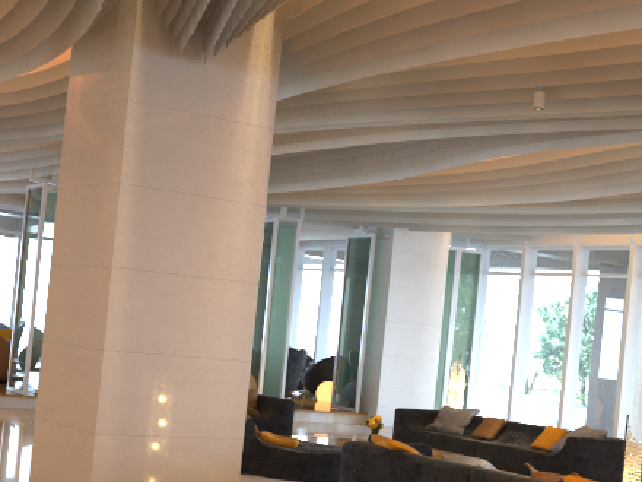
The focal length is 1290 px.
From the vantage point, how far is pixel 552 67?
10.1 meters

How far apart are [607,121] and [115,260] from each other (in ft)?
14.1

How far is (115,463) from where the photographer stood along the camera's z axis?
9827mm

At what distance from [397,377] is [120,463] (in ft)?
43.9

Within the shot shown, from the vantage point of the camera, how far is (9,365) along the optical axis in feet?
67.4

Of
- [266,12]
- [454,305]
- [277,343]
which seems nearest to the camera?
[266,12]

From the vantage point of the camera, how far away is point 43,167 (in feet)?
66.2

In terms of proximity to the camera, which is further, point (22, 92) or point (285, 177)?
point (285, 177)

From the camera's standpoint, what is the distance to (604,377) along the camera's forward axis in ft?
71.3

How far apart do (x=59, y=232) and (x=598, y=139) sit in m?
4.89

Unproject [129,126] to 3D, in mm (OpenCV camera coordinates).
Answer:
(-1420, -846, 9925)

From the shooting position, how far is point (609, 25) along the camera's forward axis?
780 centimetres

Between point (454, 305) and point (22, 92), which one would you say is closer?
point (22, 92)

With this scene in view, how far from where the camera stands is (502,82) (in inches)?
420

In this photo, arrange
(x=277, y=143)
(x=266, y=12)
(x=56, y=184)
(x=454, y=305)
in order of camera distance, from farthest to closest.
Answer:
(x=454, y=305), (x=56, y=184), (x=277, y=143), (x=266, y=12)

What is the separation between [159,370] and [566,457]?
6.81 meters

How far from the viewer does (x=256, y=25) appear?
10499mm

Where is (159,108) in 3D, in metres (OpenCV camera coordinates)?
(-1.21, -0.99, 10.06)

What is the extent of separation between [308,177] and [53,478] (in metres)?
8.28

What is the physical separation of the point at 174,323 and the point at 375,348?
13088mm

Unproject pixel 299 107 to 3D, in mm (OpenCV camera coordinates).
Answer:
(-193, -1274, 12606)

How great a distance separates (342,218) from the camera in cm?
2237
